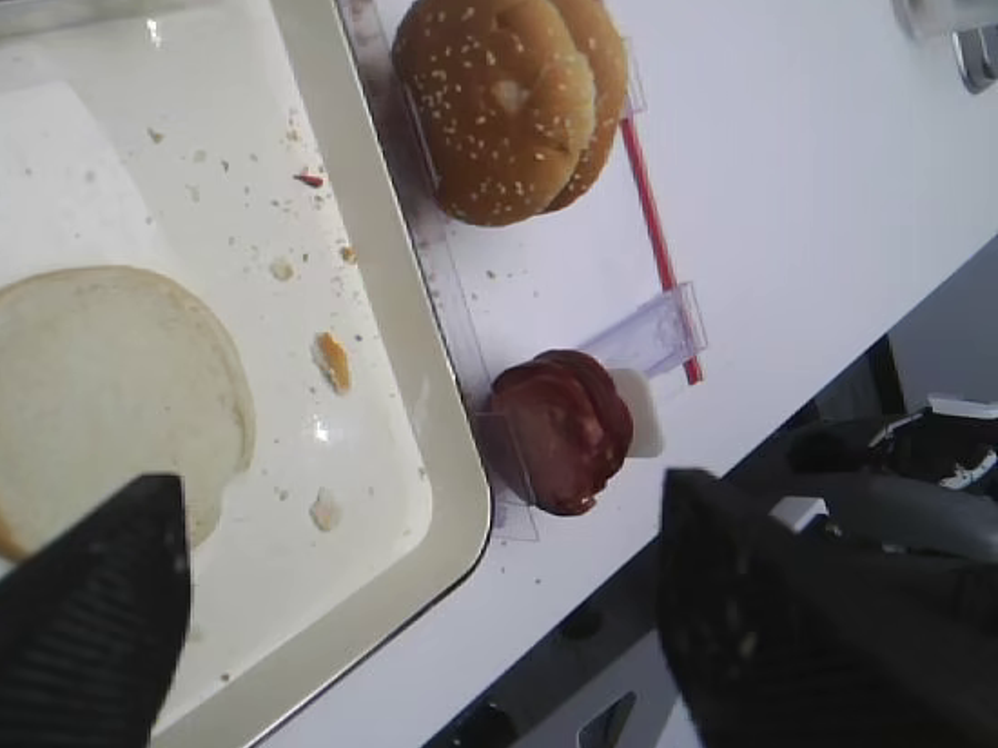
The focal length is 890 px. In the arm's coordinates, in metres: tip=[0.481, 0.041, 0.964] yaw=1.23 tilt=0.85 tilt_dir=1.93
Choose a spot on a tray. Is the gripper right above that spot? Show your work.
Tray: pixel (146, 138)
Where the gripper would land: (14, 494)
Gap right in the image ~ 0.034 m
Gap up in the image ~ 0.111 m
Image right, in the arm's axes = (cos(yaw), sin(yaw)) = (cos(1.23), sin(1.23)) = (0.334, 0.942)
Image up, in the arm's axes = (-sin(yaw), cos(yaw)) = (-0.942, 0.334)
Move = gap right * image right + gap up * image up = 0.034 * (0.334, 0.942) + 0.111 * (-0.942, 0.334) = (-0.093, 0.069) m
Target = tip + move = (0.481, 0.041) + (-0.093, 0.069) = (0.388, 0.110) m
Length of the move = sqrt((-0.093)**2 + 0.069**2) = 0.116 m
Lined up (within 0.02 m)? 0.116 >= 0.02, so no
